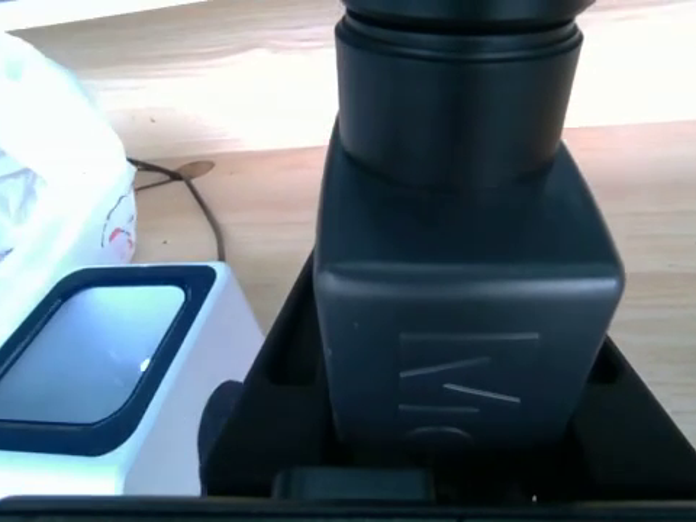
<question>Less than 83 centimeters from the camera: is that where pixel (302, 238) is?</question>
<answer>yep</answer>
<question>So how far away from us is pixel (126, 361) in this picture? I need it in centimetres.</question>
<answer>19.7 centimeters</answer>
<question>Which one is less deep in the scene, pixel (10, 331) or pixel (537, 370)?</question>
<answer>pixel (537, 370)</answer>
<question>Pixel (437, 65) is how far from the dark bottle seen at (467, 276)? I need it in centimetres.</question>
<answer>2.5 centimeters</answer>
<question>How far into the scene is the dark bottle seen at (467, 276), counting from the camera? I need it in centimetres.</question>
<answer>5.4 centimeters</answer>
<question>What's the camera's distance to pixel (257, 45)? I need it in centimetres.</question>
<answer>44.0 centimeters</answer>
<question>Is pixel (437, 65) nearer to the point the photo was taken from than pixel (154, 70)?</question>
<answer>yep</answer>
